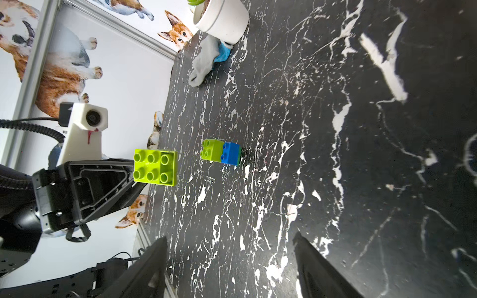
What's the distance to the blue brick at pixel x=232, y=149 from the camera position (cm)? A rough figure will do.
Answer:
26
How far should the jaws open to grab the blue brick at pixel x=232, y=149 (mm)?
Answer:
28
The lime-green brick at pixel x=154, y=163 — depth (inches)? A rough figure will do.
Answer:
6
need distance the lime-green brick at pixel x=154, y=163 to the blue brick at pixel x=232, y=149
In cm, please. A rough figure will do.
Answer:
12
